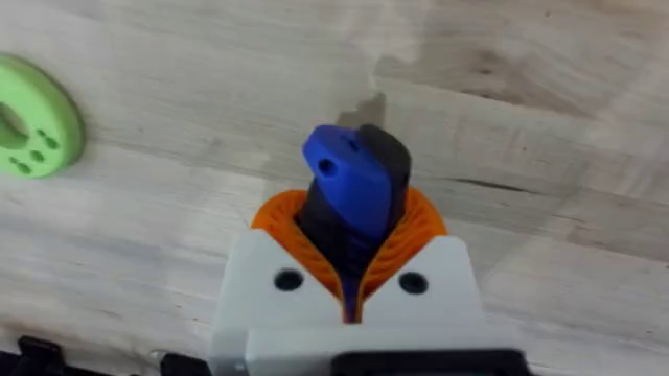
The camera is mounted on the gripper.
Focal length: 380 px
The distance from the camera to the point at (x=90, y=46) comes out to 25 cm.
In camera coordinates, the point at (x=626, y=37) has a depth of 21 cm.
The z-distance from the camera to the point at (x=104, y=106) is 27 cm.
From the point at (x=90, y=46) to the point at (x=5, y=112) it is 10 cm.
